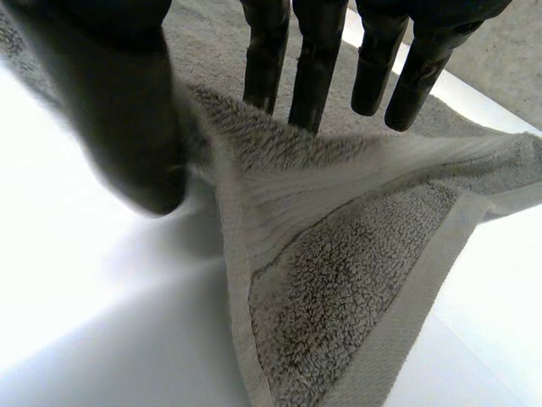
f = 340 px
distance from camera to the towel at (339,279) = 0.14 metres
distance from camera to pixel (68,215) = 0.13 metres
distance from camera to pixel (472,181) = 0.25 metres
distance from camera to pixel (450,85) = 0.53 metres
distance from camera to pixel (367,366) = 0.12 metres
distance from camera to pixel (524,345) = 0.17 metres
